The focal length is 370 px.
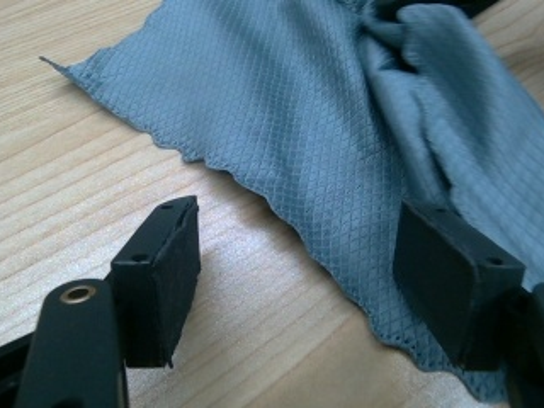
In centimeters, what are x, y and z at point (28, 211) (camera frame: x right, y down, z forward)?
(-7.8, 0.2, 11.5)

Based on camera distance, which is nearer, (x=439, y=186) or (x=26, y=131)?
(x=439, y=186)

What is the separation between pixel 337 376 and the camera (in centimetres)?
9.4

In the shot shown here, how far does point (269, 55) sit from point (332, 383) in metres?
0.122

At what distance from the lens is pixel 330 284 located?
10.6cm

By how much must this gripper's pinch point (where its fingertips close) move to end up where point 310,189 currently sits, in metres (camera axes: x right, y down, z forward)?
(0.006, -0.012, 0.006)

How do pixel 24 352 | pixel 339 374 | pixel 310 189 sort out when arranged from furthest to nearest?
pixel 310 189 → pixel 339 374 → pixel 24 352

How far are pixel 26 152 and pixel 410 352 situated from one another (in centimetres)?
13.9

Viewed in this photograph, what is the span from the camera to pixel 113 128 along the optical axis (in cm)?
13.4

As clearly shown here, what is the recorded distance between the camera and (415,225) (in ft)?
0.273

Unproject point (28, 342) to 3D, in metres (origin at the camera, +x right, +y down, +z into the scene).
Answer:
(-0.041, 0.024, 0.061)

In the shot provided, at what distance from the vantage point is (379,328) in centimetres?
9.9

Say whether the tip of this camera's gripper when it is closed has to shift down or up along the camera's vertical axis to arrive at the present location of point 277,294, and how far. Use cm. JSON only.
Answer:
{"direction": "down", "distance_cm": 1.8}

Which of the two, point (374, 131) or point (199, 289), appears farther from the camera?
point (374, 131)

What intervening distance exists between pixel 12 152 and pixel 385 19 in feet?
0.483

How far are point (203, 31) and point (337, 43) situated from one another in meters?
0.061

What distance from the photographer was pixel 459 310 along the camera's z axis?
69 millimetres

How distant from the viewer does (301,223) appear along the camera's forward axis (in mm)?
114

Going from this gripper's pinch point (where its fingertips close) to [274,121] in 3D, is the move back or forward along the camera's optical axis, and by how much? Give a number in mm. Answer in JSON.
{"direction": "forward", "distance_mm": 21}

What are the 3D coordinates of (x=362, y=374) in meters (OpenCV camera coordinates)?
(0.023, 0.044, 0.094)

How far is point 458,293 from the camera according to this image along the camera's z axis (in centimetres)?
6.9

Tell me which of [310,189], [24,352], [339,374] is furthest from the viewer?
[310,189]

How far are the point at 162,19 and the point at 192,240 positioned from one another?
0.125 m

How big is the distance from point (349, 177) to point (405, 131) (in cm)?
2.4

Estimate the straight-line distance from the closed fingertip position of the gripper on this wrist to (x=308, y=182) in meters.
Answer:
0.017

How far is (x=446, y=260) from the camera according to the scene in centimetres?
7.3
